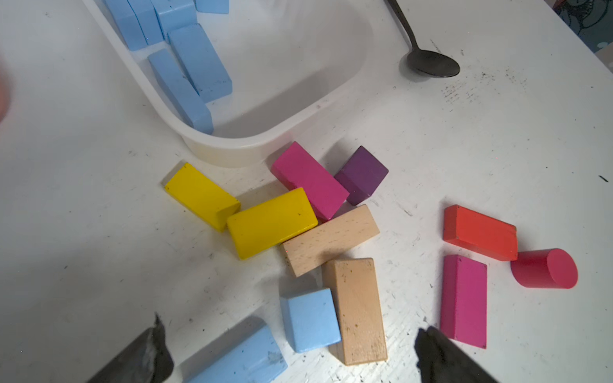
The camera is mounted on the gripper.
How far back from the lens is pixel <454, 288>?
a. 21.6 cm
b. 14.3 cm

a.

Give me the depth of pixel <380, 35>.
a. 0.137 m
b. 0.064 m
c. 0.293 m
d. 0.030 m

c.

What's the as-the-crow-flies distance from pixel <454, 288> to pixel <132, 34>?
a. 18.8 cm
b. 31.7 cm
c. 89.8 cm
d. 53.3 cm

b.

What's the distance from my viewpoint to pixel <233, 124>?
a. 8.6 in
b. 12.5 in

a.

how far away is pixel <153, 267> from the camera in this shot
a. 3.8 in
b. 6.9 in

b.

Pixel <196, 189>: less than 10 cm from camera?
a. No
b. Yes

a.

